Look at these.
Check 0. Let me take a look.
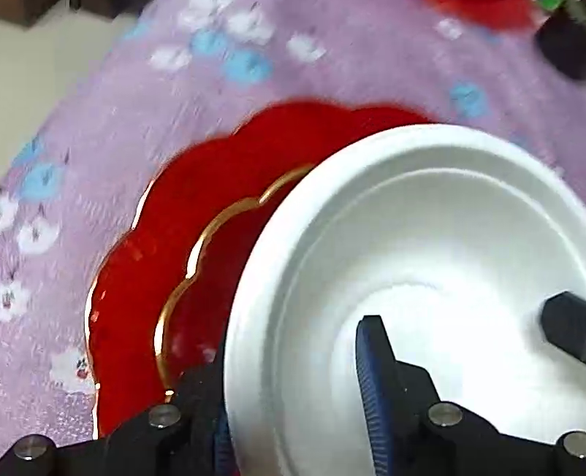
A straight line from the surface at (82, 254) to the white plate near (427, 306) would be 0.133 m long.
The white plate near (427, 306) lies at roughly 0.148 m from the camera.
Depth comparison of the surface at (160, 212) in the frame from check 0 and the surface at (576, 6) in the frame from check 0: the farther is the surface at (576, 6) in the frame from check 0.
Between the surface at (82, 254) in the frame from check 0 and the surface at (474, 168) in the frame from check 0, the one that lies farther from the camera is the surface at (82, 254) in the frame from check 0.
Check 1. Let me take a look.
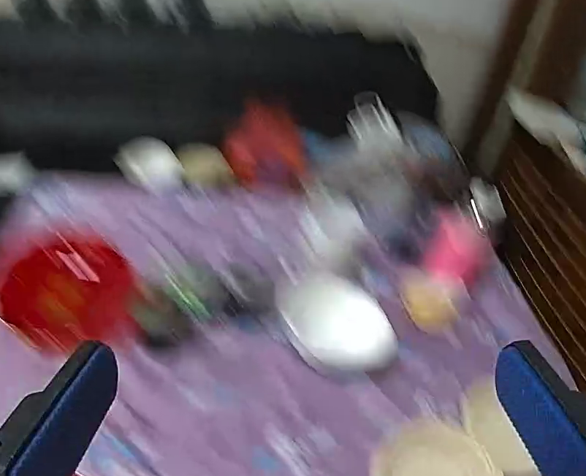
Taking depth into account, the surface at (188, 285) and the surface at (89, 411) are 0.525 m apart.
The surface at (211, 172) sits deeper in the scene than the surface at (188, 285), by 0.740 m.
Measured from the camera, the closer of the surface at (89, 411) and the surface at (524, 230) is the surface at (89, 411).
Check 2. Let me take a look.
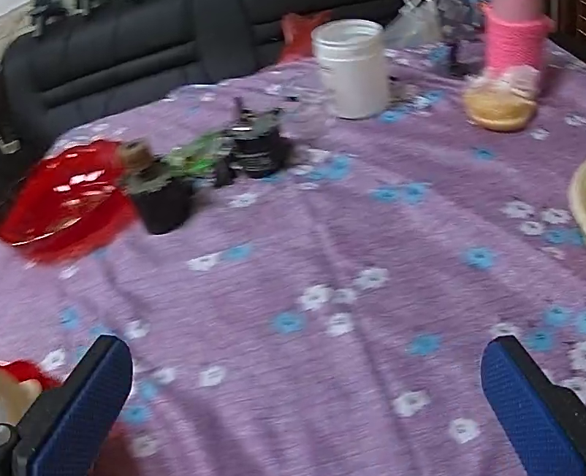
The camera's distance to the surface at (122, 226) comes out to 0.482 m.
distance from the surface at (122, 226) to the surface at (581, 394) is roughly 0.467 m
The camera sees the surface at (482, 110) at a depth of 0.469 m.
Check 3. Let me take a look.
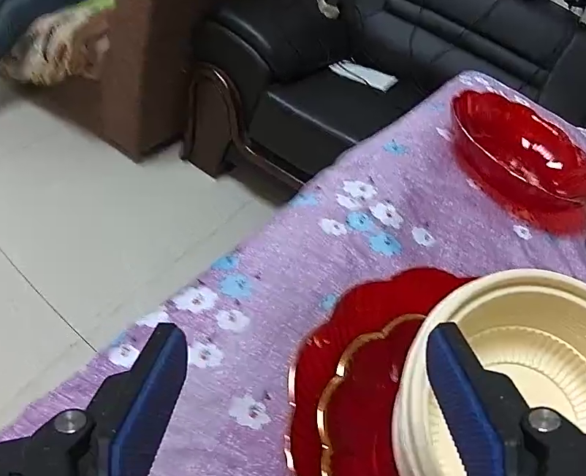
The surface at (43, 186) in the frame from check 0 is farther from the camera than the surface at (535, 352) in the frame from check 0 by 0.037 m.
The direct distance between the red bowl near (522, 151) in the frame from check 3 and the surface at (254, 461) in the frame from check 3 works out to 0.482 m.
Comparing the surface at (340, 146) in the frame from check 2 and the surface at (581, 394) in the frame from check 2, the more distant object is the surface at (340, 146) in the frame from check 2.
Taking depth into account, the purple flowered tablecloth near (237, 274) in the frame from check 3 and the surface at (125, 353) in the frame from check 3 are 0.090 m apart.
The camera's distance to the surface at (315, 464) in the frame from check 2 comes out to 0.255 m.
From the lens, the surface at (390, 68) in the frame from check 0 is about 0.253 m away.
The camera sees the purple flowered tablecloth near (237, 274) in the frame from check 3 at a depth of 0.287 m.
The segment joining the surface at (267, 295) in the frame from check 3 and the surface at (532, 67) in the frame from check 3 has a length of 1.395 m.
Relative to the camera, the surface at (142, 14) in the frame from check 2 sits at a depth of 1.323 m.
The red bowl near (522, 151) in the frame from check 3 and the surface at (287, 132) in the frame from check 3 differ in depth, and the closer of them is the red bowl near (522, 151) in the frame from check 3.
